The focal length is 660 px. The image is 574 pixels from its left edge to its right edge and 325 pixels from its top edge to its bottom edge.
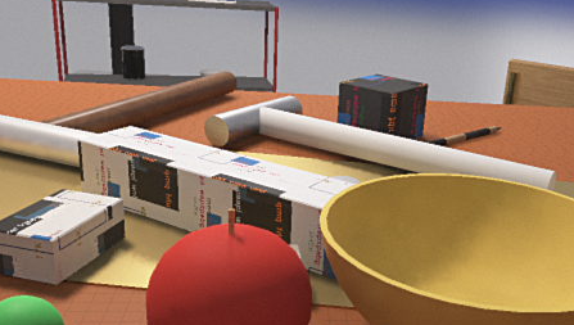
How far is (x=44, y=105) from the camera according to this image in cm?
68.6

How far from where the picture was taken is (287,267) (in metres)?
0.259

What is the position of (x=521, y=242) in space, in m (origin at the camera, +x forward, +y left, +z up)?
(0.344, -0.127, -0.043)

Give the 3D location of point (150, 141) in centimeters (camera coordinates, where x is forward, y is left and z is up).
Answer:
(44.8, 8.7, 1.3)

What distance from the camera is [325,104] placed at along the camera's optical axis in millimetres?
751

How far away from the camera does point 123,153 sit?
426mm

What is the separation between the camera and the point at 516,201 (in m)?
0.349

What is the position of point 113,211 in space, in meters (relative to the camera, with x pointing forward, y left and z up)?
(0.385, 0.095, -0.028)

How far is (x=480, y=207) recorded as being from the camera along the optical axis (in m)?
0.357

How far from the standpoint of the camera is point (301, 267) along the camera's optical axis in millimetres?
268

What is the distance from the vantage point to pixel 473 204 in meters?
0.358

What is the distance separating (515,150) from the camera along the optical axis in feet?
1.999

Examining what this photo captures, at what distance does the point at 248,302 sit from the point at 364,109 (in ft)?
1.250
